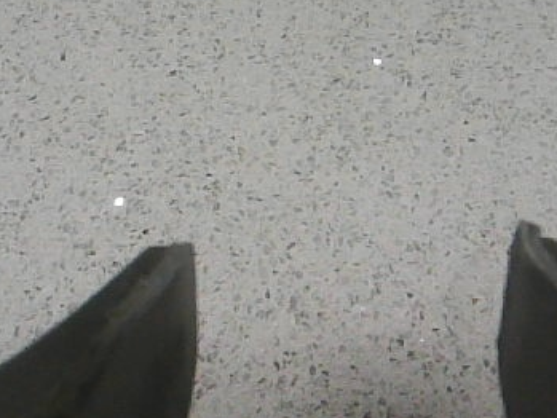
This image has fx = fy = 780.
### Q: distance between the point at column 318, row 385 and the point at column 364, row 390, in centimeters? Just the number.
1.5

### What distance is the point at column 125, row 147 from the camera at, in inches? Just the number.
12.2

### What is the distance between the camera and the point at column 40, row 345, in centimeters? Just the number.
9.0

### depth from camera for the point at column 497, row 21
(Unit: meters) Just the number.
0.314

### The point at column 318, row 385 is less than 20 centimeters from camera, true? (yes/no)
no

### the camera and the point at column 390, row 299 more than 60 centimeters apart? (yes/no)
no

